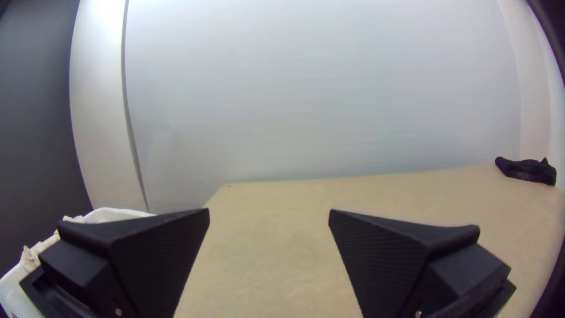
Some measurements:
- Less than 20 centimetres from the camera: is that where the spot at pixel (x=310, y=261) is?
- Nope.
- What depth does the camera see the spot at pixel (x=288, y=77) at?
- I'd estimate 52.2 centimetres.
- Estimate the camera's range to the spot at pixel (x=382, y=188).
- Close to 38.7 centimetres.
